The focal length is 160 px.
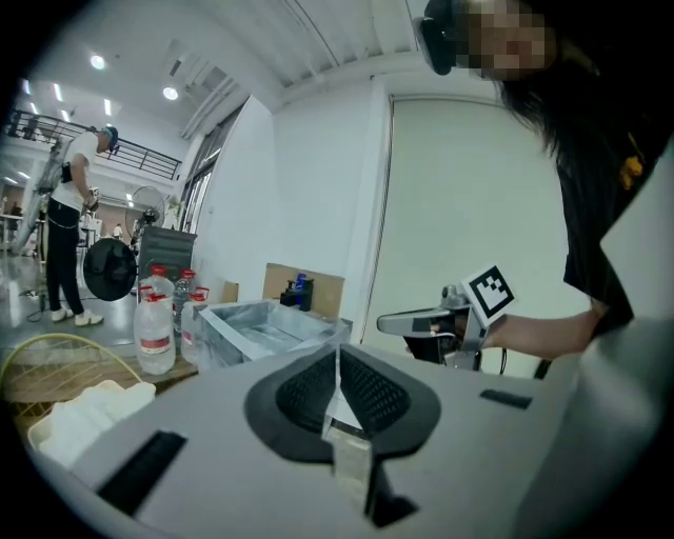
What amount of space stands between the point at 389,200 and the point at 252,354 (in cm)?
102.5

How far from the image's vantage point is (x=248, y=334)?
66.2 centimetres

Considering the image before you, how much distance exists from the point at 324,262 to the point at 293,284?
219mm

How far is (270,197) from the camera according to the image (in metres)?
1.16

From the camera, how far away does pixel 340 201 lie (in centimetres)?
89.7

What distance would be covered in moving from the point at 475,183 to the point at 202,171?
4.92 m

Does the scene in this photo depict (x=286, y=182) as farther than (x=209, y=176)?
No

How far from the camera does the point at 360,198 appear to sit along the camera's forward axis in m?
0.83

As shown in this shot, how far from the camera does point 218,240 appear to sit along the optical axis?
1.49m

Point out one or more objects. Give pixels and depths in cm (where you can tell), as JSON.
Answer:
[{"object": "basket", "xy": [41, 344]}, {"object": "person", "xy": [63, 210]}, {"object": "towels", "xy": [84, 416]}, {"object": "sink", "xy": [268, 326], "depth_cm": 79.8}]

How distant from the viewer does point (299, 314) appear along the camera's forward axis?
0.76 m

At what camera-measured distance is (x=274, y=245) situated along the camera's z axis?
1.09 metres

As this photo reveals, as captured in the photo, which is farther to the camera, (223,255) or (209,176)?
(209,176)

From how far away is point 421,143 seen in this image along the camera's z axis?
854 mm

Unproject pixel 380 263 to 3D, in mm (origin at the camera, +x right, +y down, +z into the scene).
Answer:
(254, -23, 931)

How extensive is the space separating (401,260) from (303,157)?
1.03 metres

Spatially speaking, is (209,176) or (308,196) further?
(209,176)

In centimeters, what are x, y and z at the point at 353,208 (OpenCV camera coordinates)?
(8.6, -32.9, 86.2)
